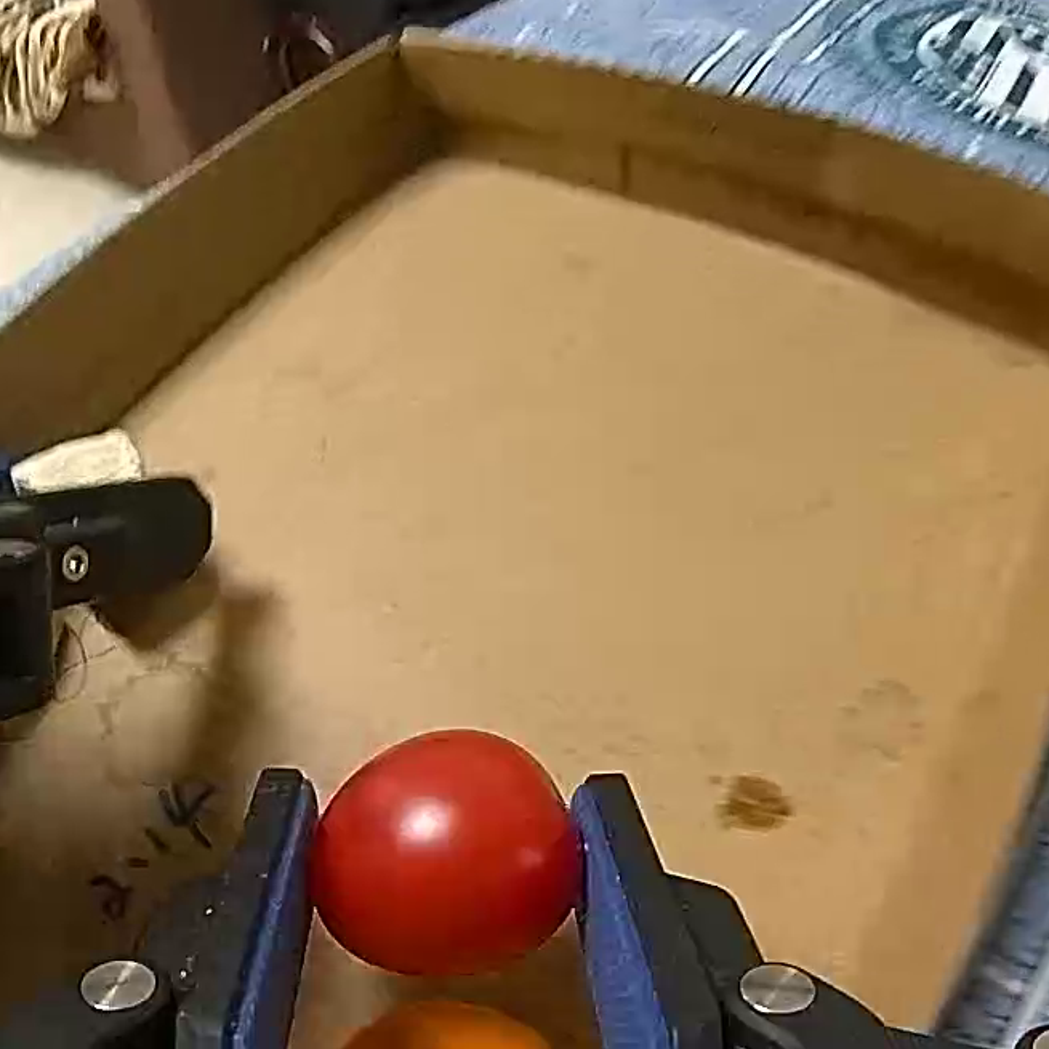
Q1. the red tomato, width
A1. 3.1 cm

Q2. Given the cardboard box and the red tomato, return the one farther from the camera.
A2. the cardboard box

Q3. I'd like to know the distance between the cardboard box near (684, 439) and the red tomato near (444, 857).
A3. 11.4 cm

